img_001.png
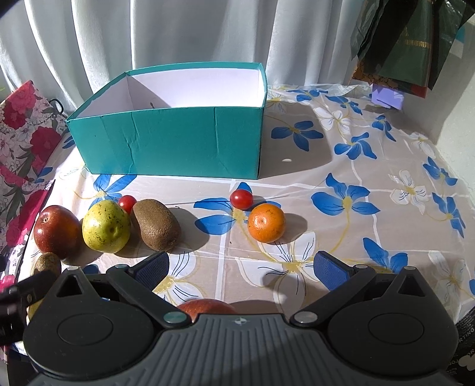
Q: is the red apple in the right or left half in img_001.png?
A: left
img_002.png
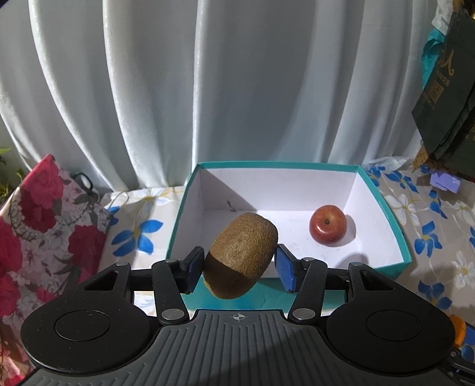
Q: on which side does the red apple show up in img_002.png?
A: right
